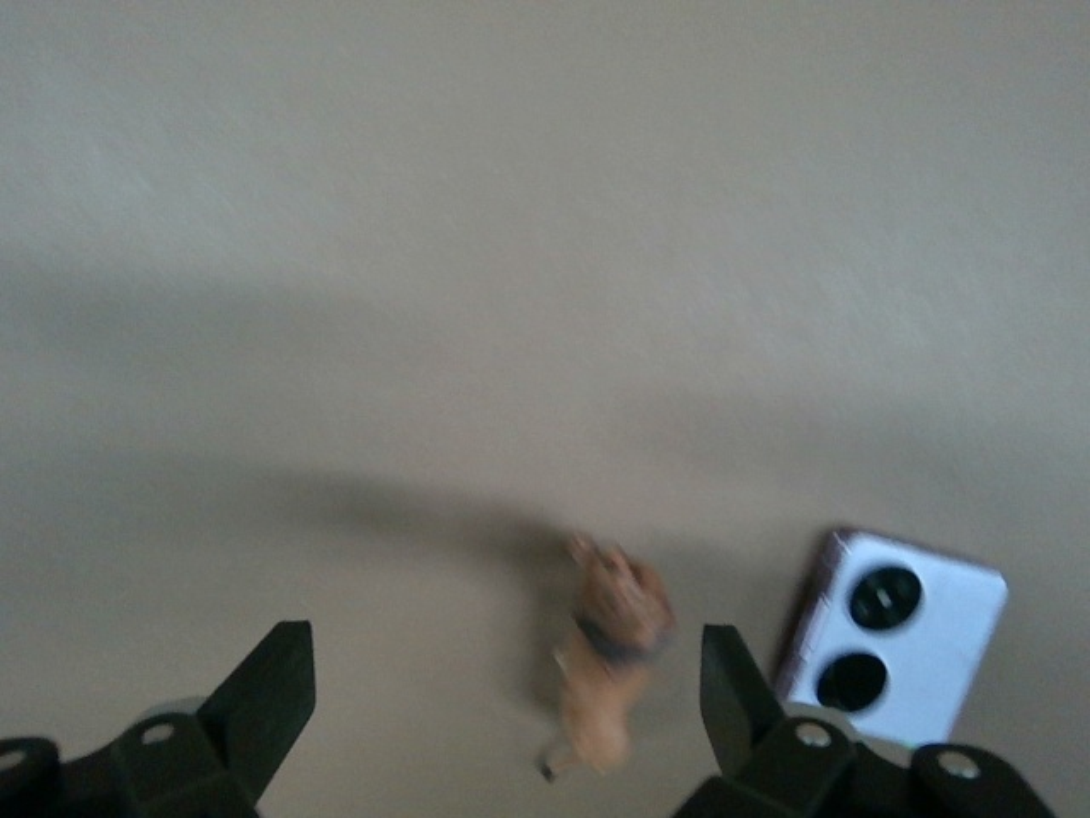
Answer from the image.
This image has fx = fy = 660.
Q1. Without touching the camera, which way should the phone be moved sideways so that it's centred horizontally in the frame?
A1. left

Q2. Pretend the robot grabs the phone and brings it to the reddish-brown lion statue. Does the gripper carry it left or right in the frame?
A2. left

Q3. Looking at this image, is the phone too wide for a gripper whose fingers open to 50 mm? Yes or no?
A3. yes

